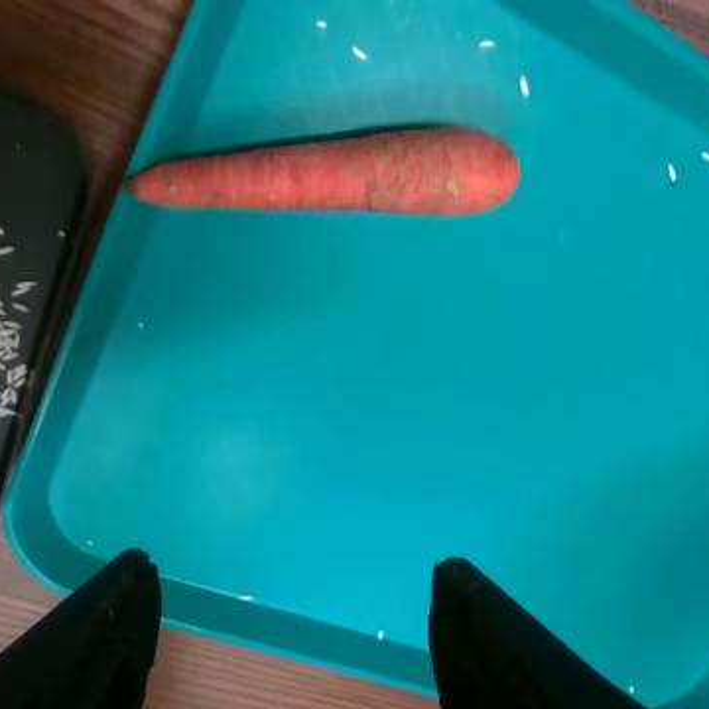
**Question:** If a tool sits on the right side of the carrot in the camera's view and pushes it sideways, will the carrot move away from the gripper?
**Answer:** No.

**Question:** If I crop the image to keep only what lies left of the gripper, will the carrot still be in the crop?
**Answer:** No.

